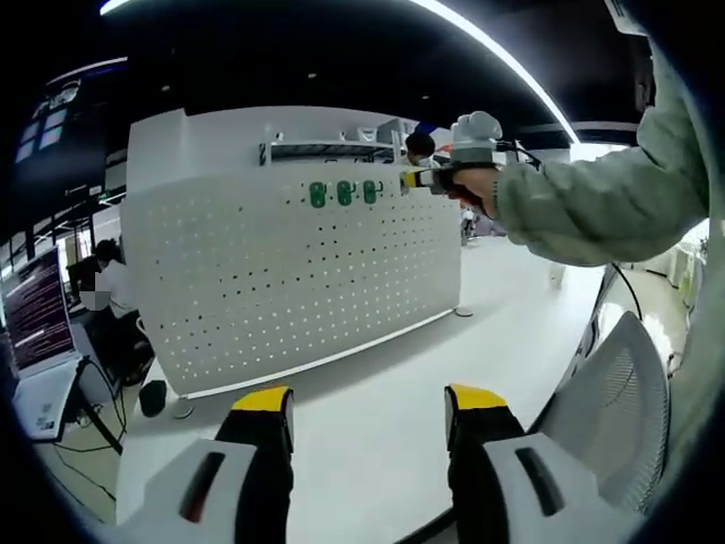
Question: How far is the point at 438,405 from where the picture was taken (centimeters)?
Answer: Roughly 31.4 cm from the viewpoint.

Question: What is the Euclidean distance between the point at 356,398 and the point at 287,129 (centimeters)?
Answer: Estimated: 307.5 cm.

Question: the depth at the point at 356,398 (centimeters)?
Answer: Roughly 34.9 cm.

Question: Find the distance between the point at 287,129 and the camera. Give it in centimeters.
Answer: About 245.5 cm from the camera.

Question: how far is it the point at 218,144 to the point at 223,410
Give it in centimeters.
Answer: 290.2 cm

Question: How far does the point at 440,477 lie from the point of view of this shot (centimeters)?
Answer: Looks like 19.3 cm.

Question: Would you say the point at 218,144 or the point at 223,410 is farther from the camera?
Answer: Probably the point at 218,144.

Question: If you measured straight from the point at 440,477 to the point at 438,405 with a ruler, what would you get (centimeters)?
Answer: It's about 12.9 cm.

